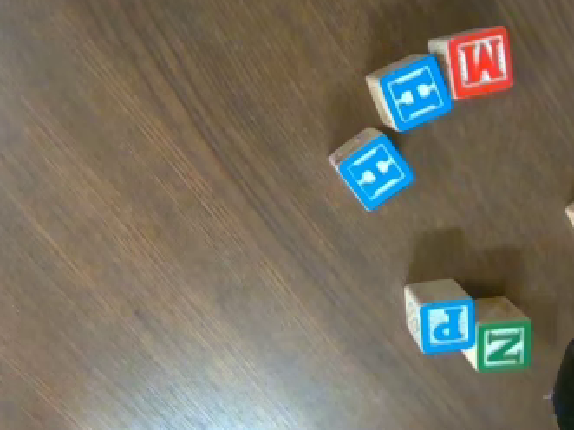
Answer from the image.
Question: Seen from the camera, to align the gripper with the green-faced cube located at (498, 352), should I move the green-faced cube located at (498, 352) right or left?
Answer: left

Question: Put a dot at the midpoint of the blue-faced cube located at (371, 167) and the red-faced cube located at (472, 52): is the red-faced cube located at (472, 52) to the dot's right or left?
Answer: right

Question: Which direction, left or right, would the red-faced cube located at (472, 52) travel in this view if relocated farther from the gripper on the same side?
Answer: right

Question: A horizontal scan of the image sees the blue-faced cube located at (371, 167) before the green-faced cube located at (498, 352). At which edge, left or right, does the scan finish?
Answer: right

